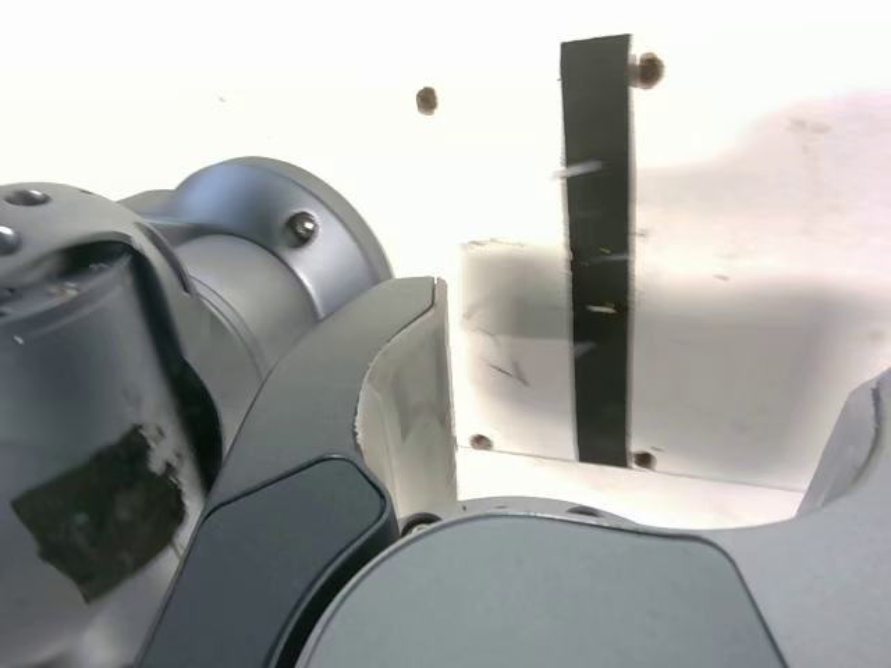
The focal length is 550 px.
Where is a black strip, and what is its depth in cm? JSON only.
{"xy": [592, 63], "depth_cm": 15.0}
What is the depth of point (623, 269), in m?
0.175
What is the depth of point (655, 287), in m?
0.174
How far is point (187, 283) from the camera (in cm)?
15.0
